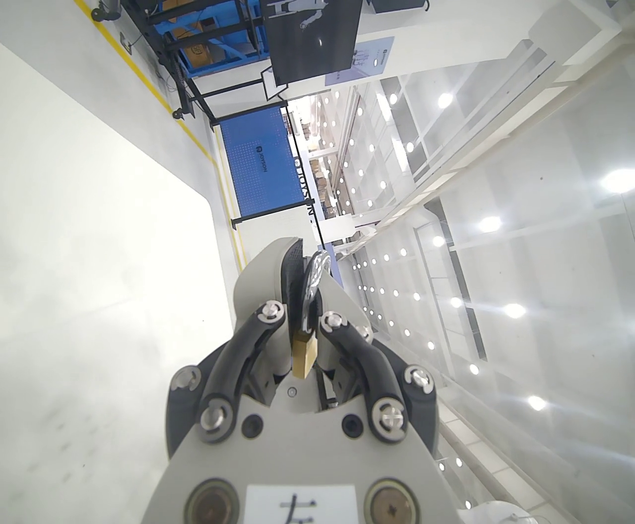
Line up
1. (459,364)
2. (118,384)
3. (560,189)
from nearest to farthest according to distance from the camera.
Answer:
(118,384) → (560,189) → (459,364)

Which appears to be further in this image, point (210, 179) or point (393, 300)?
point (393, 300)

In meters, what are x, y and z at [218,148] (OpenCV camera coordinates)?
(-1.254, -1.590, 3.257)

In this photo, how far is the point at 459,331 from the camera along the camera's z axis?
6.542 metres

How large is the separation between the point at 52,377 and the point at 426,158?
7462 mm

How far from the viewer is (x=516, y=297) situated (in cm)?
508.0

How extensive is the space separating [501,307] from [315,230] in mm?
5220

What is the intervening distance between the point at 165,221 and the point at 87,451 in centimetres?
34.1

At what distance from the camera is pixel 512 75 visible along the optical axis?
3.853 meters

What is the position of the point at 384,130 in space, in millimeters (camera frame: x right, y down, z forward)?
(2276, -3908, 6911)

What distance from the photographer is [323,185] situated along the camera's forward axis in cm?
800.0

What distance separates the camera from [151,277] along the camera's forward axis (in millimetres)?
353

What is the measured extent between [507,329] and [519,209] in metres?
2.776

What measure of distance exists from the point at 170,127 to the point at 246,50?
119.9cm

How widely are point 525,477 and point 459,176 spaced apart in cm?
734.7

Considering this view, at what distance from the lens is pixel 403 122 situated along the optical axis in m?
6.579

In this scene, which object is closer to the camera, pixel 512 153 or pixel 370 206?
pixel 512 153

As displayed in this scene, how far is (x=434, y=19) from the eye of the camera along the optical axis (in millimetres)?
2514

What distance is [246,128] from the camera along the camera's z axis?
3.220m

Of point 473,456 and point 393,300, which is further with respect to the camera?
point 393,300

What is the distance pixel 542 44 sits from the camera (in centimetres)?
246.4

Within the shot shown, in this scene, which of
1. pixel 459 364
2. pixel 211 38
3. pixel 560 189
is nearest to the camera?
pixel 211 38

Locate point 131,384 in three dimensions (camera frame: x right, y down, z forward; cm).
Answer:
(-21.3, 14.7, 27.4)
